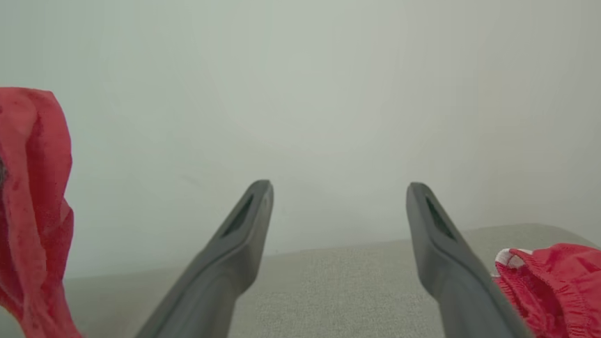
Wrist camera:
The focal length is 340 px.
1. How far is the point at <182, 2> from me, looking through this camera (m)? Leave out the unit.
0.583
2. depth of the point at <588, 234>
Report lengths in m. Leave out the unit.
0.635
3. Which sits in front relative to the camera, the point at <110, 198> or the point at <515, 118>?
point at <515, 118>
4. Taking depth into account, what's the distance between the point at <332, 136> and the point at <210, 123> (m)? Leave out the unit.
0.220
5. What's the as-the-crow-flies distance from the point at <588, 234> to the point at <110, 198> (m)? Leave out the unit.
0.948
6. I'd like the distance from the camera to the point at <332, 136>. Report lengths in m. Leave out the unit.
0.621
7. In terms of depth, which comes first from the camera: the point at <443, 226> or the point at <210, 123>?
point at <443, 226>
